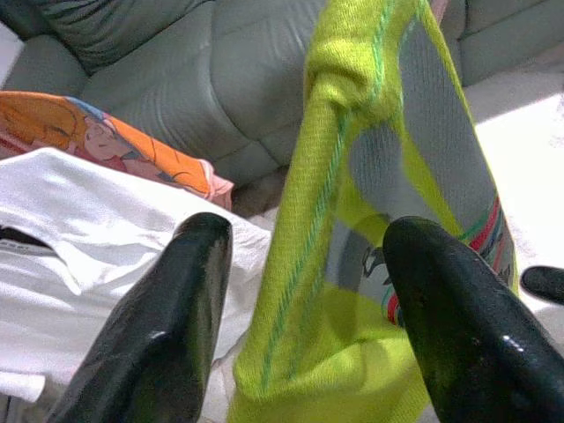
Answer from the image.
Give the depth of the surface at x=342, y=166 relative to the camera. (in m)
0.089 m

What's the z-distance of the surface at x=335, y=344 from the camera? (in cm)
11.6 cm

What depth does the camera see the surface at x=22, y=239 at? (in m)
0.521 m

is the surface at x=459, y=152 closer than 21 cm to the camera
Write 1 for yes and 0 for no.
1

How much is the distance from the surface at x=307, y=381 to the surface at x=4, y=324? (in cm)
63.1 cm

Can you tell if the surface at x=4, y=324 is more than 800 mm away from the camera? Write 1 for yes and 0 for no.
0

